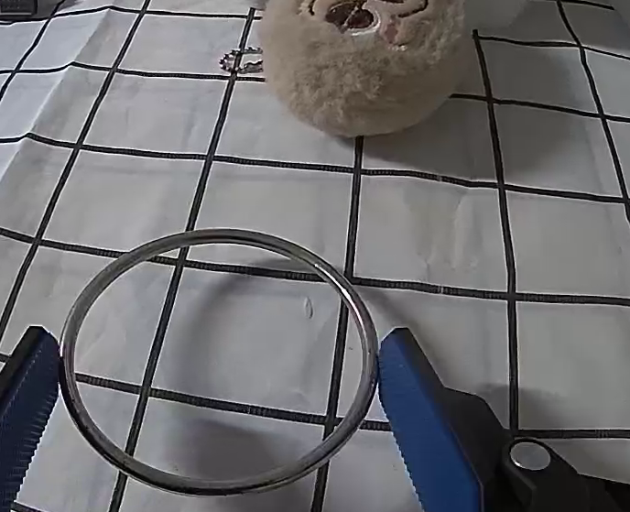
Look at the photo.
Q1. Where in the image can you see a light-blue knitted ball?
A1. Light-blue knitted ball not found

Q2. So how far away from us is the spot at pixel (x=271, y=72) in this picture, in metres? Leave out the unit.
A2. 0.166

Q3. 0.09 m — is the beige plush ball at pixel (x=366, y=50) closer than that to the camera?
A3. No

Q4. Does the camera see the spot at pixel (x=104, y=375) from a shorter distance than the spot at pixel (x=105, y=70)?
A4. Yes

